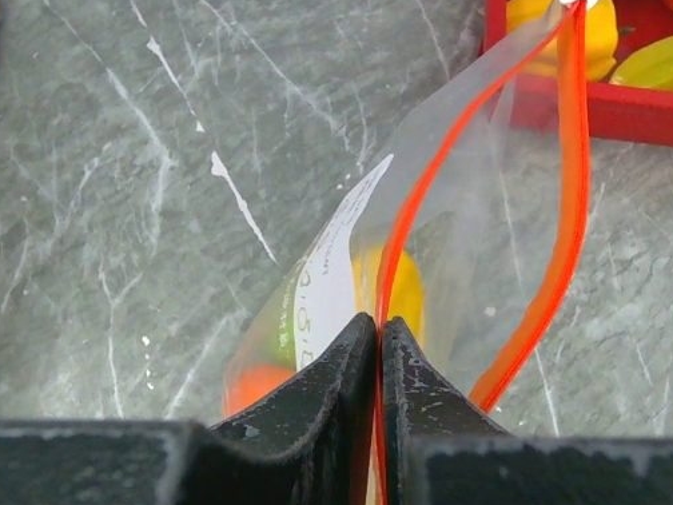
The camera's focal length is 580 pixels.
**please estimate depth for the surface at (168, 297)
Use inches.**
16.3 in.

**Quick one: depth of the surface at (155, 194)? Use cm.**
43.8 cm.

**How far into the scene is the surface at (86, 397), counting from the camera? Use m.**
0.393 m.

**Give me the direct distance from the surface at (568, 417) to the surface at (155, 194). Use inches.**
13.2 in.

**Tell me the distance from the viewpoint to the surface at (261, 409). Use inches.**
3.4 in.

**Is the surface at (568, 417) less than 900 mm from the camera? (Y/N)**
Y.

